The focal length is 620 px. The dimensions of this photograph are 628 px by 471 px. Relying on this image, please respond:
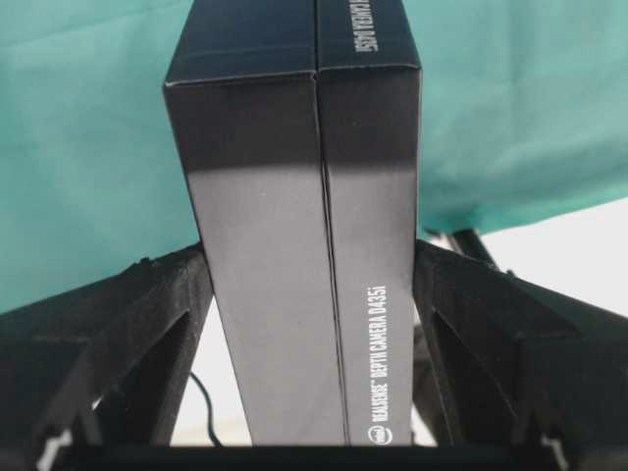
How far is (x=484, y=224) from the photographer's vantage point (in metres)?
0.55

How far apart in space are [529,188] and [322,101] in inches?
17.93

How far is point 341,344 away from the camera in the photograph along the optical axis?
6.57 inches

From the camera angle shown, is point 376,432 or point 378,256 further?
point 376,432

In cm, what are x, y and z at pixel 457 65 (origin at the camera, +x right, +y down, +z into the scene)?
(11.7, -12.6, 47.4)

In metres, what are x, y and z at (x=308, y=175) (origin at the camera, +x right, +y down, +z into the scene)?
(0.001, -0.012, 0.135)

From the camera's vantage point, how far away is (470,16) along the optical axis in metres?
0.46

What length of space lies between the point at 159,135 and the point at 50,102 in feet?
0.27

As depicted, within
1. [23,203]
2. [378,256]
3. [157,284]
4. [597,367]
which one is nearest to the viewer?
[597,367]

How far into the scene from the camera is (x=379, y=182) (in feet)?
0.45

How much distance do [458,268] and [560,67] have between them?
43.4 centimetres

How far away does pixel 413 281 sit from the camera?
6.27 inches

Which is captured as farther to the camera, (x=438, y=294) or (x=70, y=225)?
(x=70, y=225)

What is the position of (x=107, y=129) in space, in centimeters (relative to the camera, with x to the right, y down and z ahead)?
(-14.8, -7.7, 47.0)

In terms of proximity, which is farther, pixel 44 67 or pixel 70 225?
pixel 70 225

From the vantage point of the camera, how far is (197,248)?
0.15m

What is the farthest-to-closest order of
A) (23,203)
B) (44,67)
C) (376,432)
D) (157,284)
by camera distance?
(23,203) > (44,67) > (376,432) > (157,284)

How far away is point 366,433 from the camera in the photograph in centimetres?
18.7

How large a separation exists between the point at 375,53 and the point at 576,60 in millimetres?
446

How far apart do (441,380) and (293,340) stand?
0.04 metres

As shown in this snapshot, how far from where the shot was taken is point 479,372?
130mm

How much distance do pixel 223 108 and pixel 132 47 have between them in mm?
351

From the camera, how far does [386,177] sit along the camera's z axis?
0.14m
